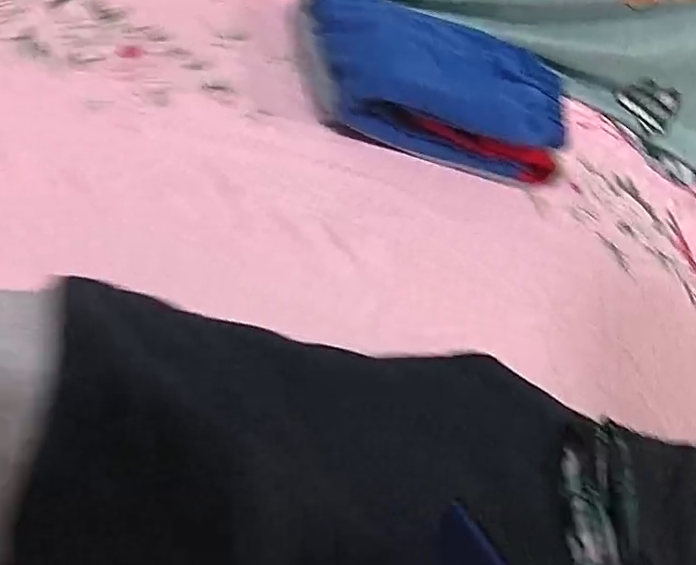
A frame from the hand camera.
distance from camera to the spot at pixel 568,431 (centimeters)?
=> ~30.2 centimeters
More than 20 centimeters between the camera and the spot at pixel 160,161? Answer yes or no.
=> yes
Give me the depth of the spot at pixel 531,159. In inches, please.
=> ~19.2 inches
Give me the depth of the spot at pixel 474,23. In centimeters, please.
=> ~65.3 centimeters
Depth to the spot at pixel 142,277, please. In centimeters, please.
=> ~26.5 centimeters
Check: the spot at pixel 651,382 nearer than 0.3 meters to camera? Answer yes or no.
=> no
